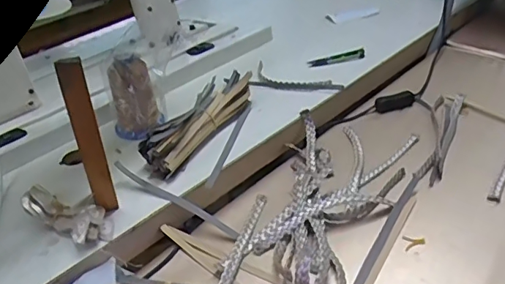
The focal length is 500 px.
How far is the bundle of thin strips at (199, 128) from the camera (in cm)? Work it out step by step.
Endpoints: (149, 165), (250, 71)
Physical size ≈ 18.6 cm
Size in pixels = √((250 - 149)² + (165 - 71)²) = 138 px
Distance from the camera = focal length · physical size / size in pixels = 500 · 18.6 / 138 = 67.4 cm
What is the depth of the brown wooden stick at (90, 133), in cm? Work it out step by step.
Endpoints: (65, 58), (107, 211)
Physical size ≈ 16.2 cm
Size in pixels = √((107 - 65)² + (211 - 58)²) = 159 px
Distance from the camera = focal length · physical size / size in pixels = 500 · 16.2 / 159 = 50.9 cm
